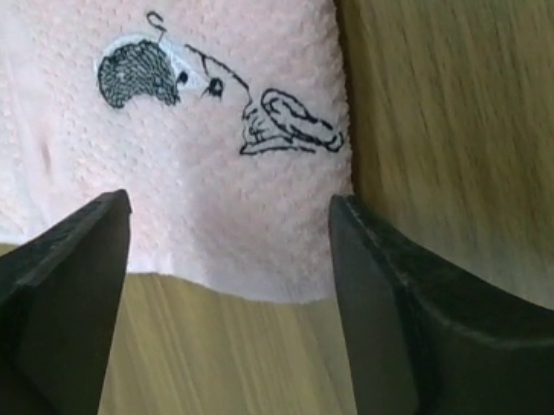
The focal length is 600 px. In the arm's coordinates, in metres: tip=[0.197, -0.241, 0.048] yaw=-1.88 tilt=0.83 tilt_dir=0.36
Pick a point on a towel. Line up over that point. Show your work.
Towel: at (144, 49)
Going straight down, the gripper lands at: (269, 181)
Offset right in the picture ≈ -0.041 m
Offset up in the picture ≈ 0.034 m
Picture right, in the arm's axes = (cos(yaw), sin(yaw)) = (cos(-1.88), sin(-1.88)) = (-0.304, -0.953)
Picture up, in the arm's axes = (-sin(yaw), cos(yaw)) = (0.953, -0.304)
Move = offset right × picture right + offset up × picture up = -0.041 × (-0.304, -0.953) + 0.034 × (0.953, -0.304) = (0.045, 0.029) m
Goal = tip + move = (0.197, -0.241) + (0.045, 0.029) = (0.242, -0.212) m
Length of the move = √(0.045² + 0.029²) = 0.054 m
Lined up already (within 0.02 m)? 0.054 ≥ 0.02, so no
